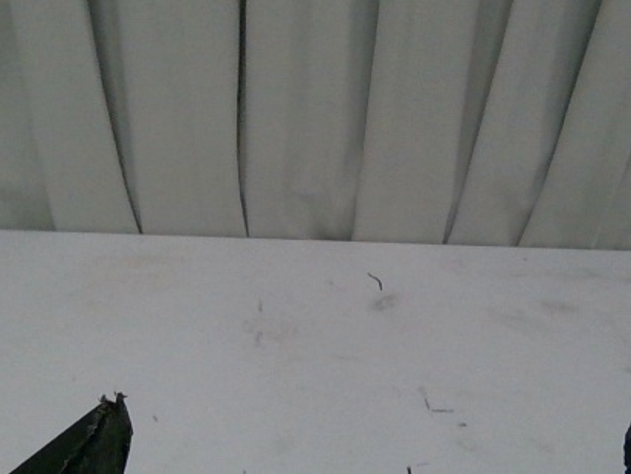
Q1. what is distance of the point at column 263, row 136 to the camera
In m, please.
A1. Around 0.63 m.

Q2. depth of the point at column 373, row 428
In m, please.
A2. Around 0.45 m.

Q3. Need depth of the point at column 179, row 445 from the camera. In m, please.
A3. Around 0.43 m.

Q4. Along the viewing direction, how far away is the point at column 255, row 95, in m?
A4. Around 0.60 m.

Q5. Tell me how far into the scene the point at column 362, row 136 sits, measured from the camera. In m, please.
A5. Around 0.63 m.

